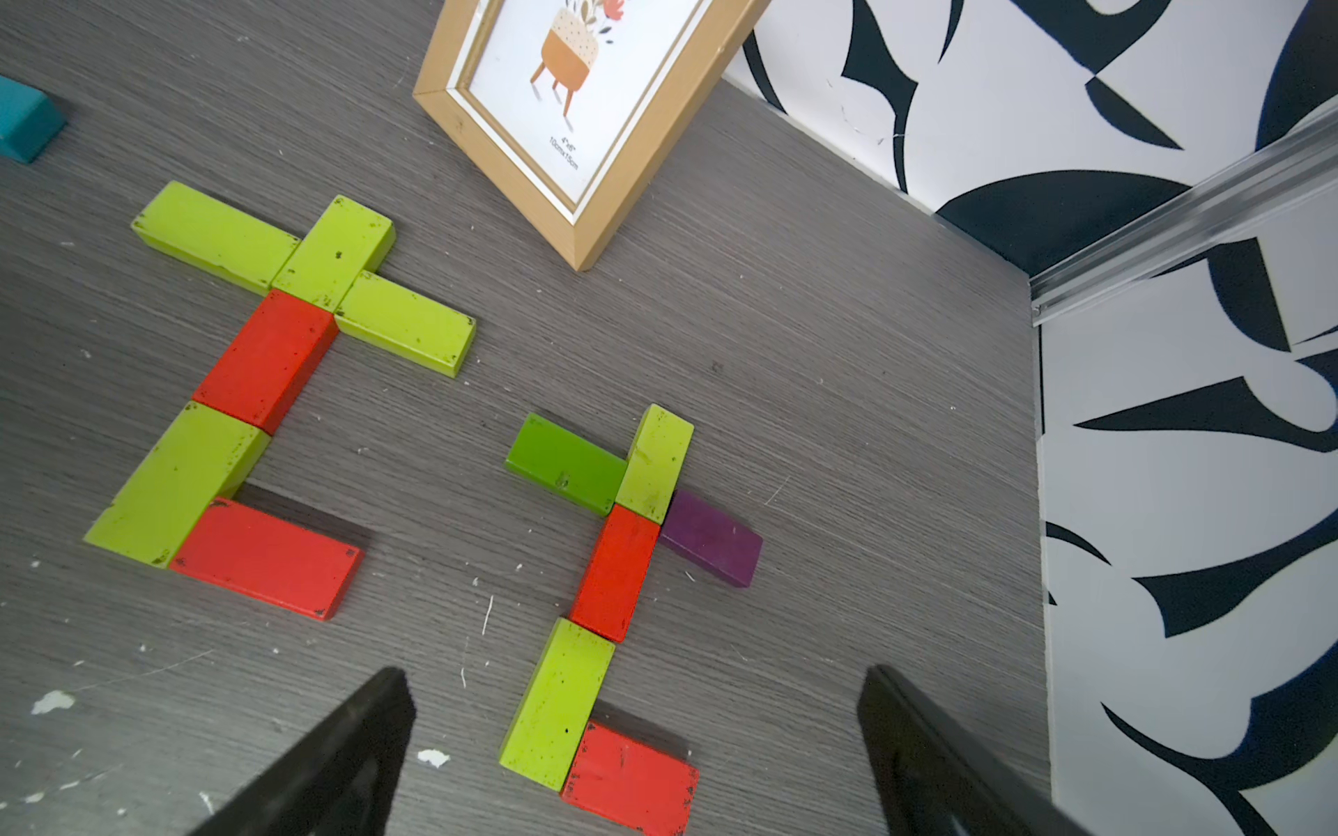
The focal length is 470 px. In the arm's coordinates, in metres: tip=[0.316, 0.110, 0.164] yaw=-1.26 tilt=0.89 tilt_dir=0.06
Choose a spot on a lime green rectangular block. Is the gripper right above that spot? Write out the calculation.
Lime green rectangular block: pixel (546, 729)
Going straight down, the gripper lands at: (560, 652)
Offset right in the picture ≈ -0.004 m
Offset up in the picture ≈ -0.029 m
Picture right, in the arm's axes = (cos(yaw), sin(yaw)) = (cos(-1.26), sin(-1.26)) = (0.306, -0.952)
Picture up, in the arm's axes = (-sin(yaw), cos(yaw)) = (0.952, 0.306)
Move = offset right * picture right + offset up * picture up = -0.004 * (0.306, -0.952) + (-0.029) * (0.952, 0.306) = (-0.029, -0.005) m
Target = tip + move = (0.316, 0.110) + (-0.029, -0.005) = (0.287, 0.105) m
Length of the move = sqrt((-0.029)^2 + (-0.005)^2) = 0.029 m
Lined up (within 0.02 m)? 0.029 >= 0.02, so no
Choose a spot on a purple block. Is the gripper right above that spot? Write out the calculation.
Purple block: pixel (699, 529)
Going straight down, the gripper lands at: (560, 652)
Offset right in the picture ≈ 0.073 m
Offset up in the picture ≈ 0.056 m
Picture right, in the arm's axes = (cos(yaw), sin(yaw)) = (cos(-1.26), sin(-1.26)) = (0.306, -0.952)
Picture up, in the arm's axes = (-sin(yaw), cos(yaw)) = (0.952, 0.306)
Move = offset right * picture right + offset up * picture up = 0.073 * (0.306, -0.952) + 0.056 * (0.952, 0.306) = (0.076, -0.052) m
Target = tip + move = (0.316, 0.110) + (0.076, -0.052) = (0.392, 0.058) m
Length of the move = sqrt(0.076^2 + (-0.052)^2) = 0.092 m
Lined up (within 0.02 m)? 0.092 >= 0.02, so no
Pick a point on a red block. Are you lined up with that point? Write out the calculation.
Red block: pixel (258, 555)
Going straight down, the gripper lands at: (560, 652)
Offset right in the picture ≈ -0.127 m
Offset up in the picture ≈ 0.034 m
Picture right, in the arm's axes = (cos(yaw), sin(yaw)) = (cos(-1.26), sin(-1.26)) = (0.306, -0.952)
Picture up, in the arm's axes = (-sin(yaw), cos(yaw)) = (0.952, 0.306)
Move = offset right * picture right + offset up * picture up = -0.127 * (0.306, -0.952) + 0.034 * (0.952, 0.306) = (-0.006, 0.131) m
Target = tip + move = (0.316, 0.110) + (-0.006, 0.131) = (0.310, 0.241) m
Length of the move = sqrt((-0.006)^2 + 0.131^2) = 0.131 m
Lined up (within 0.02 m)? 0.131 >= 0.02, so no
